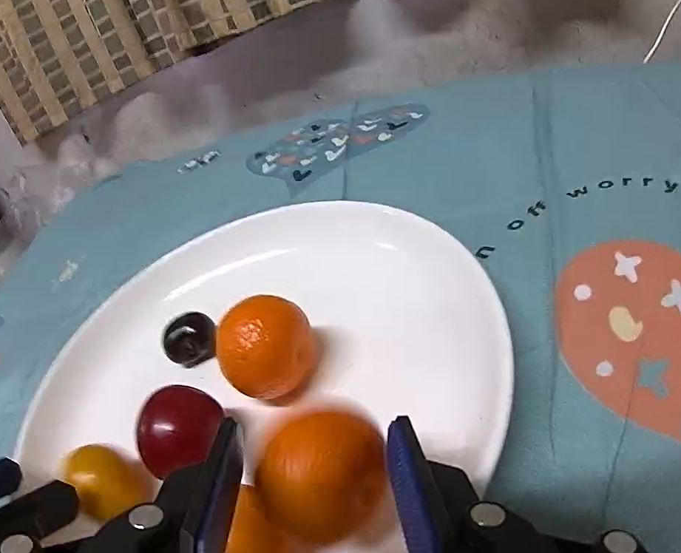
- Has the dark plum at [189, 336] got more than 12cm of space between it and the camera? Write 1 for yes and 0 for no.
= 1
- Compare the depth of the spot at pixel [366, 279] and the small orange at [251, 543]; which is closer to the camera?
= small orange at [251, 543]
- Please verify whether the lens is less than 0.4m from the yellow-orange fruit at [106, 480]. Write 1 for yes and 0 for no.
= 1
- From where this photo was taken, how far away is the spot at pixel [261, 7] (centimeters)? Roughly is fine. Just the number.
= 68
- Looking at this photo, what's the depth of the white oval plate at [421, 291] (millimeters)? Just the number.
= 212
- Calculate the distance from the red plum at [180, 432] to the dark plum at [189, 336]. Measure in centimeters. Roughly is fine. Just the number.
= 7
